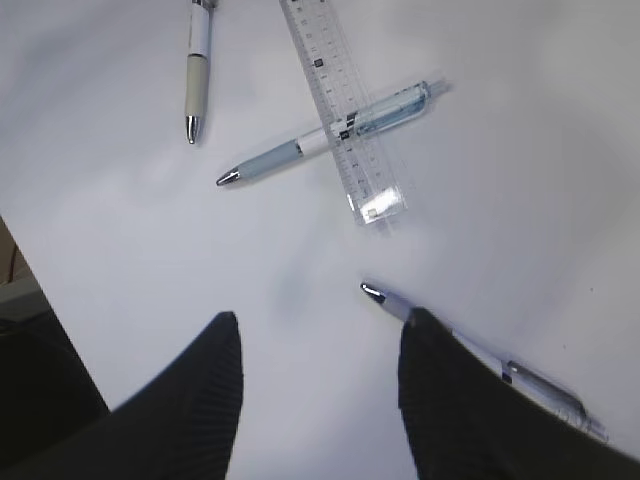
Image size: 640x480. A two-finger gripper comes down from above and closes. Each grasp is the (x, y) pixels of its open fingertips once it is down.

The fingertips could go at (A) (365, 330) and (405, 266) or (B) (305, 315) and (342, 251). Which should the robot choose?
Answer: A

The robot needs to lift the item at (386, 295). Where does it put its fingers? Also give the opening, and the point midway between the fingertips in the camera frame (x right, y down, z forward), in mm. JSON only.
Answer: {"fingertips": [[370, 324], [397, 273]], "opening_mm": 33, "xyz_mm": [36, 45, 286]}

